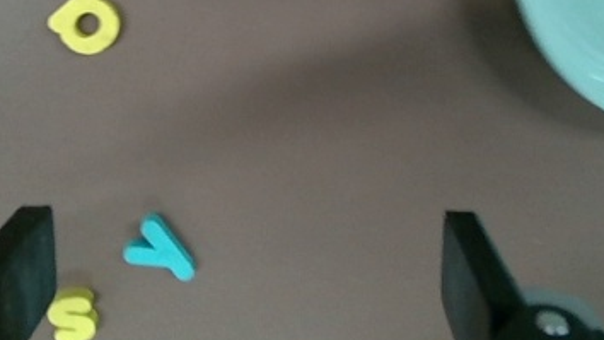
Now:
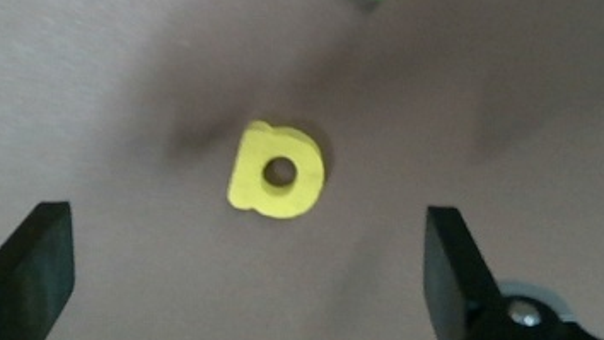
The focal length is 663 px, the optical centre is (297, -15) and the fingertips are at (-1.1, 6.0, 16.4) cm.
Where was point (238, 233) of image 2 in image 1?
[39, 43]
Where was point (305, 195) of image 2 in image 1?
[95, 45]
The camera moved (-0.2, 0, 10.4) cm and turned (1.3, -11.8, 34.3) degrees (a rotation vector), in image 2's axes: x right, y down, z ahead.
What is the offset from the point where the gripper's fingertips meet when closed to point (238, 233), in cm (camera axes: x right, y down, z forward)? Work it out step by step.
Match in image 1: (39, 43)
Lens distortion: small
Corrected for the turn = (39, 43) rotated by (-1.3, 11.8, -34.3) degrees = (255, 145)
Disparity in y = 145 − 233 = -88 px
Pixels from centre = 145 − (-15) = 160 px
Depth = (focal length × move down − pixels from centre × move ahead) ÷ disparity = (663 × 0 − 160 × 10.4) ÷ (-88) = (0 − 1664) ÷ (-88) = -1664 ÷ (-88) = 18.9 cm
Right of the camera = (x − centre x) × depth ÷ focal length = (238 − 297) × 18.9 ÷ 663 = -1.7 cm
Down from the camera = (y − centre y) × depth ÷ focal length = (233 − (-15)) × 18.9 ÷ 663 = 7.1 cm
Offset = (right, down, depth) − fingertips = (-1.7, 7.1, 18.9) − (-1.1, 6.0, 16.4) = (-0.6, 1.1, 2.5) cm
Would closing now pinch that exact spot? no
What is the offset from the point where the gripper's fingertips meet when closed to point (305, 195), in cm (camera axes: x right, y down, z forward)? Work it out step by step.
Match in image 1: (95, 45)
Lens distortion: small
Corrected for the turn = (95, 45) rotated by (-1.3, 11.8, -34.3) degrees = (299, 119)
Disparity in y = 119 − 195 = -76 px
Pixels from centre = 119 − (-15) = 134 px
Depth = (focal length × move down − pixels from centre × move ahead) ÷ disparity = (663 × 0 − 134 × 10.4) ÷ (-76) = (0 − 1393.6) ÷ (-76) = -1393.6 ÷ (-76) = 18.3 cm
Right of the camera = (x − centre x) × depth ÷ focal length = (305 − 297) × 18.3 ÷ 663 = 0.2 cm
Down from the camera = (y − centre y) × depth ÷ focal length = (195 − (-15)) × 18.3 ÷ 663 = 5.8 cm
Offset = (right, down, depth) − fingertips = (0.2, 5.8, 18.3) − (-1.1, 6.0, 16.4) = (1.3, -0.2, 1.9) cm
Would closing now pinch that exact spot? no
